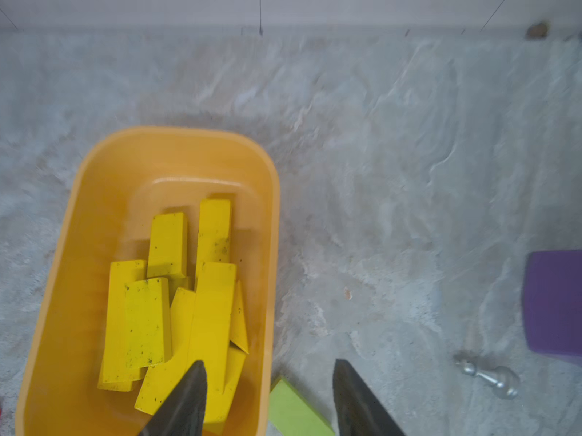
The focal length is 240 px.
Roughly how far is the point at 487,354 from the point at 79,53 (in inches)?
21.56

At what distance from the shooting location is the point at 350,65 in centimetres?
31.5

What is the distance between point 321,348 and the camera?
0.747 feet

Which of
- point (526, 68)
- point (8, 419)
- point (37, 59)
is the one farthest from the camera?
point (526, 68)

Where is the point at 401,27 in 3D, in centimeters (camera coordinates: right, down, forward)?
(14.6, -23.9, 35.7)

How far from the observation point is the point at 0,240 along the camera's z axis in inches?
8.94

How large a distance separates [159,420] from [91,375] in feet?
0.668

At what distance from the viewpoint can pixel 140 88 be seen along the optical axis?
287 mm

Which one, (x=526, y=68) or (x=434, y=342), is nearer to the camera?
(x=434, y=342)

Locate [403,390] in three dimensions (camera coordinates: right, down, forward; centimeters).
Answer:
(10.1, 14.7, 22.5)

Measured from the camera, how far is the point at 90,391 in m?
0.187

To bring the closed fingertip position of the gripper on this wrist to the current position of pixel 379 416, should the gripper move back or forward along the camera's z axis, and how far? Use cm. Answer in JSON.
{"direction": "back", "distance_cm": 2.7}

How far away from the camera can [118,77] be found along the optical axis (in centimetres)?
28.9

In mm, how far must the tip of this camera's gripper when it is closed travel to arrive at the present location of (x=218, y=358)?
114

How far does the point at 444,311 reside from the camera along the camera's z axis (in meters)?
0.247

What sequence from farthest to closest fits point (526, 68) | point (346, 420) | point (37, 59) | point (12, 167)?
point (526, 68) > point (37, 59) > point (12, 167) > point (346, 420)

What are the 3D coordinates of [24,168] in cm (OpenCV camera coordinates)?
(-29.6, -5.2, 24.9)

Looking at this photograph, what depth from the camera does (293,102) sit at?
0.968 ft

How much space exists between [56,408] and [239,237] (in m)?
0.184

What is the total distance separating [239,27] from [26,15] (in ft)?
0.905

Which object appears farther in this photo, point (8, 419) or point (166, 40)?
point (166, 40)

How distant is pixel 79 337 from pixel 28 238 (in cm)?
13.2

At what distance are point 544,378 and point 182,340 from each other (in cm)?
33.0

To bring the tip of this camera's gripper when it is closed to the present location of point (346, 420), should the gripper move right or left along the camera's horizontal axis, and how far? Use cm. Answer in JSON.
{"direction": "right", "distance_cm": 2.5}

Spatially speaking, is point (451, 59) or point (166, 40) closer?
point (166, 40)

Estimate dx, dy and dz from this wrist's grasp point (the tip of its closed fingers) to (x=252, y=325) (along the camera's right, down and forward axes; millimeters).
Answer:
(-28, 36, 125)

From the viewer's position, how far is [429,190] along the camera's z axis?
0.280 m
